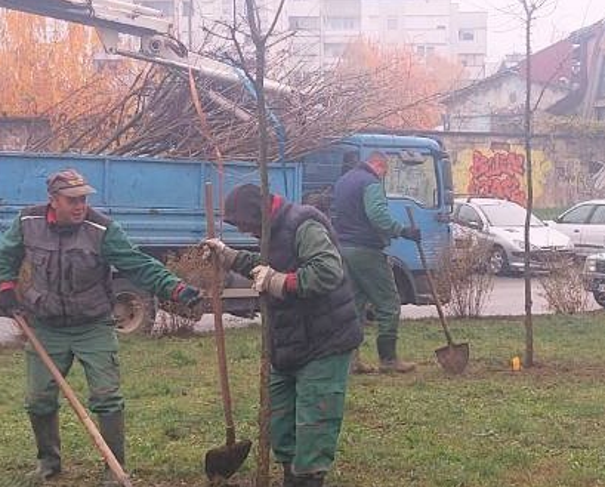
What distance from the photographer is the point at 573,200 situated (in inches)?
1401

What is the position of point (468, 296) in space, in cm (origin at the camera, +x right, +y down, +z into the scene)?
(201, 65, 1527)

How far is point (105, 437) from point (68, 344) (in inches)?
21.2

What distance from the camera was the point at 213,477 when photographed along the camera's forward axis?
6520 millimetres

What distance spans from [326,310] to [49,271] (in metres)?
1.54

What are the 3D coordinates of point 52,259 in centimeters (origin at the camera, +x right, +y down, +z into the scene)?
(-129, 9, 672)

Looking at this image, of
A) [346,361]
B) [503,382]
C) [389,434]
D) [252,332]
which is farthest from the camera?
[252,332]

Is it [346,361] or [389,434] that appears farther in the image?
[389,434]

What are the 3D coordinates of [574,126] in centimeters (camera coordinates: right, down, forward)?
(778, -335, 3577)

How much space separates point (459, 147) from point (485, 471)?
1066 inches

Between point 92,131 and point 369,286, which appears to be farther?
point 92,131

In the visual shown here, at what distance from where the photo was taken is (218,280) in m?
6.04

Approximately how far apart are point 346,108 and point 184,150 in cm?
218

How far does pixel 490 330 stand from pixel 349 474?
23.7ft

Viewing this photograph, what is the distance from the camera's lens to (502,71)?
165 feet

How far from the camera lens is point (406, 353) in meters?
12.4

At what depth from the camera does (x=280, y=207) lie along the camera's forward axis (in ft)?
20.7

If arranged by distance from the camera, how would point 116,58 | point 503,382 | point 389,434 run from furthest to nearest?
point 116,58 > point 503,382 > point 389,434

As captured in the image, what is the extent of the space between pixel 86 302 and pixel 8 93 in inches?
1337

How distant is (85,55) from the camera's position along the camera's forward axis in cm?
3970

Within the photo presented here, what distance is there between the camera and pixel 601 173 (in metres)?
35.8

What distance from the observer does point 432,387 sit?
32.8 feet

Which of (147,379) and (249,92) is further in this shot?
(249,92)
